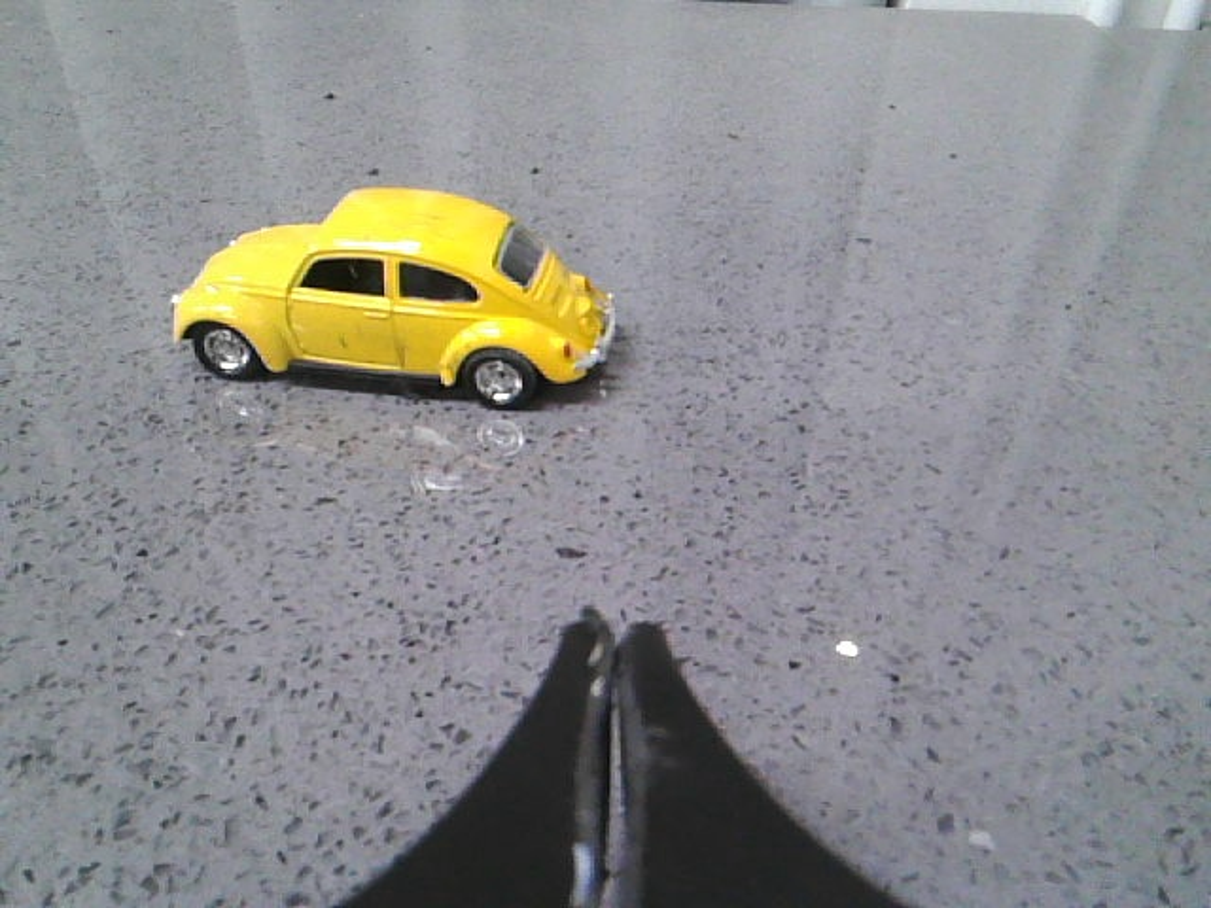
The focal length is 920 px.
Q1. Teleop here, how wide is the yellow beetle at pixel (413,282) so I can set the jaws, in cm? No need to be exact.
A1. 5 cm

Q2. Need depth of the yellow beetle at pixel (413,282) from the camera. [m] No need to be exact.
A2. 0.22 m

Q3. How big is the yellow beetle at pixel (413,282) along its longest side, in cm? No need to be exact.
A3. 11 cm

